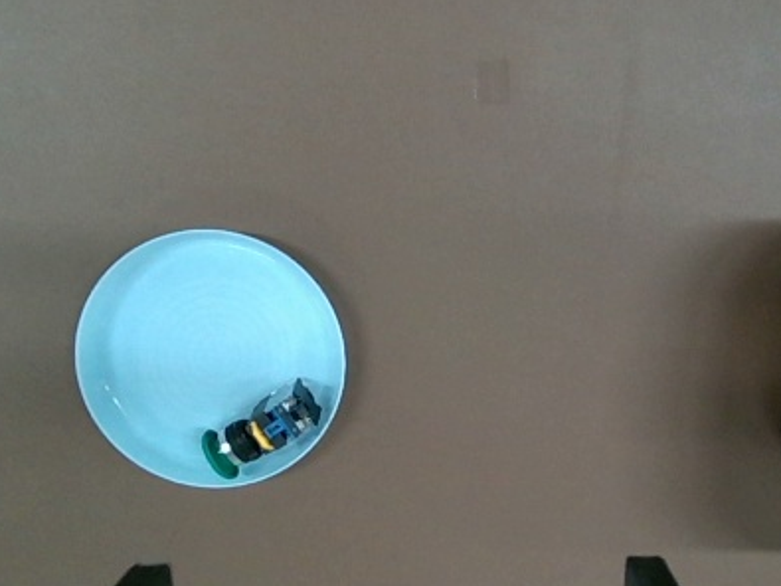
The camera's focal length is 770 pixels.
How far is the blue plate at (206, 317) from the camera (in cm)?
53.0
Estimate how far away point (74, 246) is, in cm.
52.7
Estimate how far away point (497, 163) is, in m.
0.529
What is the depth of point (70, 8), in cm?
50.0
